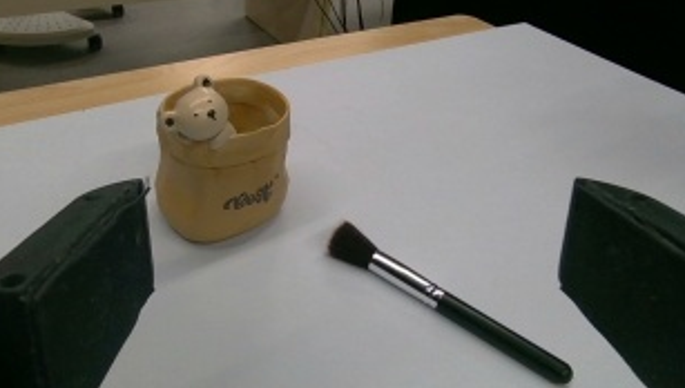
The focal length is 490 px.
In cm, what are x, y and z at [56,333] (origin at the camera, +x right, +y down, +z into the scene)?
(-3.8, 1.9, 6.3)

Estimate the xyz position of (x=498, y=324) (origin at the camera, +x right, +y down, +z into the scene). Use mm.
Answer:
(83, 70, 271)

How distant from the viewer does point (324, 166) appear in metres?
0.376

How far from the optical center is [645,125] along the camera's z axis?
1.639 feet

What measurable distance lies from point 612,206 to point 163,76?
0.482 m

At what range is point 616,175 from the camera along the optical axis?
0.423 m

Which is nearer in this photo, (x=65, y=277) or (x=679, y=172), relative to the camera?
(x=65, y=277)

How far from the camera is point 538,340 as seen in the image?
0.280 m

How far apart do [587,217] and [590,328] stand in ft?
0.768

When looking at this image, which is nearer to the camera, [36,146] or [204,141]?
[204,141]

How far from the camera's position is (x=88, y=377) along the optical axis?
2.83 inches

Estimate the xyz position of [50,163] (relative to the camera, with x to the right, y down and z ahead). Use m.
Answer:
(-0.211, -0.021, 0.333)

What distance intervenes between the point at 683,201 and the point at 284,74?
36.3cm

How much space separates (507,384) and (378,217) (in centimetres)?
13.1

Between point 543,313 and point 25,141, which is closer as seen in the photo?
point 543,313

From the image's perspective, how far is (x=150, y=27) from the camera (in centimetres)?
196.7

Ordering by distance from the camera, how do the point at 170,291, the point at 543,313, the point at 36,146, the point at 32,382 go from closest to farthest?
the point at 32,382, the point at 170,291, the point at 543,313, the point at 36,146

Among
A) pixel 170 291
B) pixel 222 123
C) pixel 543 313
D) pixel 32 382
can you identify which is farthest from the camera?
pixel 543 313

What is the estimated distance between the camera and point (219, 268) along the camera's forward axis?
28.5cm

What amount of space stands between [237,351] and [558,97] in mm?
437

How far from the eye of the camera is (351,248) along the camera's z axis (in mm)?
296

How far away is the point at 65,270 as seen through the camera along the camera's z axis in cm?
6.5

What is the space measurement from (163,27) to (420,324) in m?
2.043
